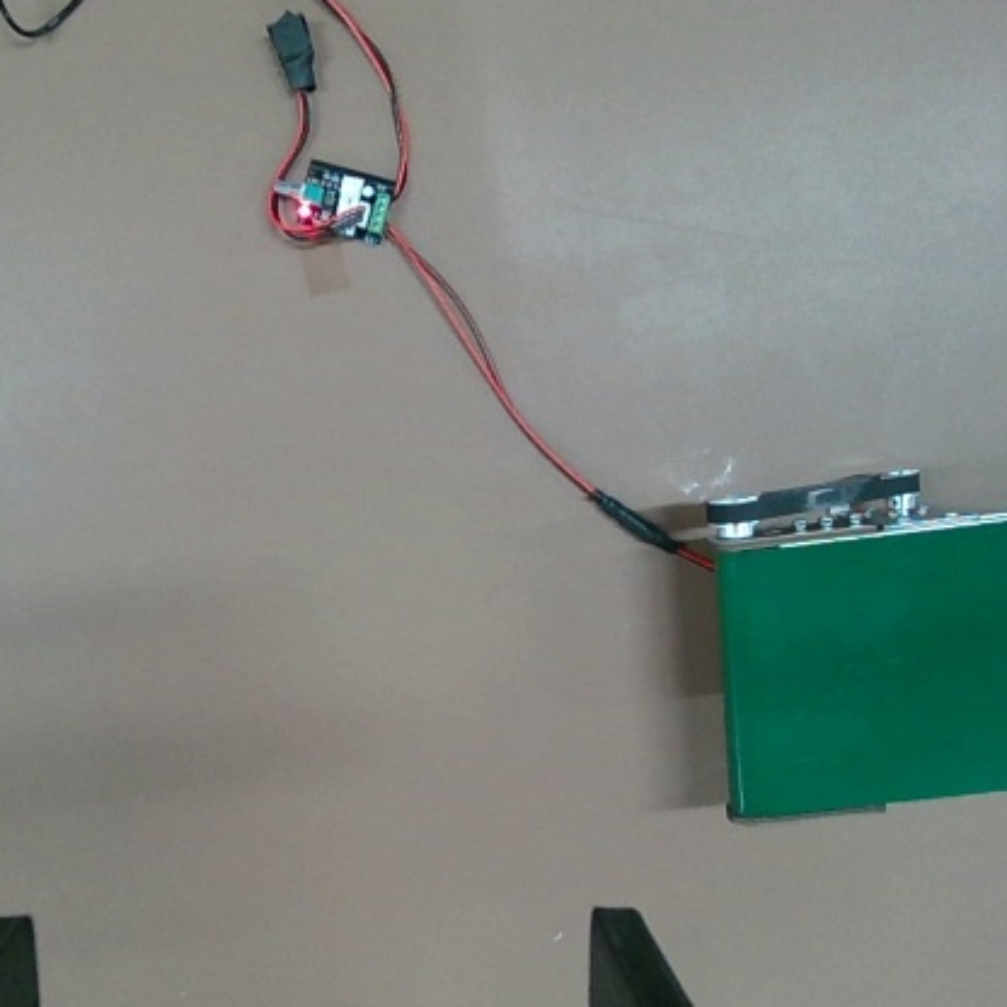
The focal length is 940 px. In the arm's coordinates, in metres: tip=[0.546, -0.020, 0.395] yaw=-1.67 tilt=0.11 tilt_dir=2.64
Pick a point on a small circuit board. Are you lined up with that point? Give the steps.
Small circuit board: at (352, 199)
Going straight down, the gripper lands at: (390, 555)
Error right in the image ≈ -0.017 m
Error up in the image ≈ 0.200 m
Image right, in the arm's axes = (cos(yaw), sin(yaw)) = (cos(-1.67), sin(-1.67)) = (-0.099, -0.995)
Image up, in the arm's axes = (-sin(yaw), cos(yaw)) = (0.995, -0.099)
Move = error right × image right + error up × image up = -0.017 × (-0.099, -0.995) + 0.200 × (0.995, -0.099) = (0.201, -0.003) m
Target = tip + move = (0.546, -0.020) + (0.201, -0.003) = (0.747, -0.023) m
Distance to move = √(0.201² + (-0.003)²) = 0.201 m
Lined up (within 0.02 m)? 0.201 ≥ 0.02, so no
